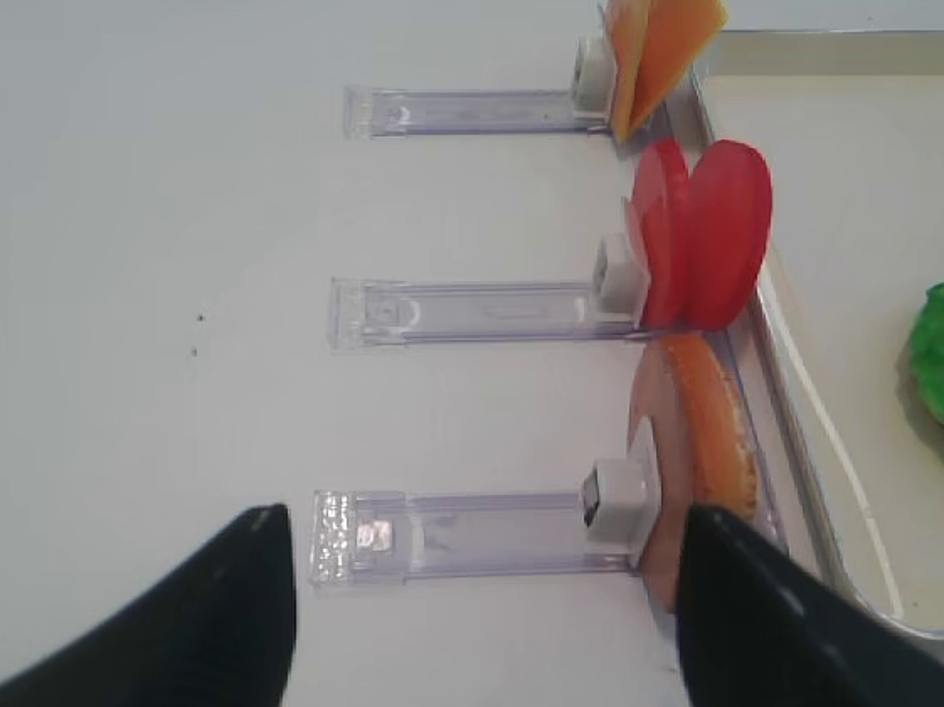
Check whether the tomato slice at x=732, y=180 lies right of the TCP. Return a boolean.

true

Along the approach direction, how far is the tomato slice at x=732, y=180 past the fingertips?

Estimated 9.4in.

